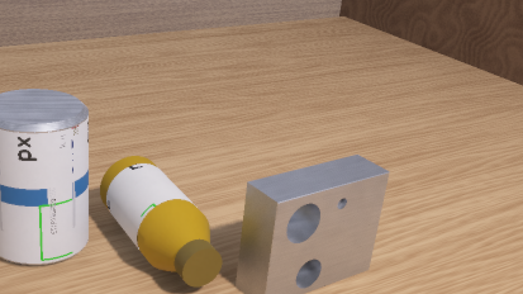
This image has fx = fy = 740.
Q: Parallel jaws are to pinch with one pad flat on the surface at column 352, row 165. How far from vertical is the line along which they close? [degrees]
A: ~0°
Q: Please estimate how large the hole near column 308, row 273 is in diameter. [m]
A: ~0.023 meters
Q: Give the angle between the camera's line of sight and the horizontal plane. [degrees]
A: ~23°
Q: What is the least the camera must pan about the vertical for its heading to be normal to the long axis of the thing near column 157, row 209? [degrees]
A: ~59°
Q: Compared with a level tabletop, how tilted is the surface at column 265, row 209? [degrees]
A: ~90°
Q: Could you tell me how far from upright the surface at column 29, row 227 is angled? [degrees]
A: ~0°
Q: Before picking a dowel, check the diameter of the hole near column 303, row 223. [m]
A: ~0.030 meters
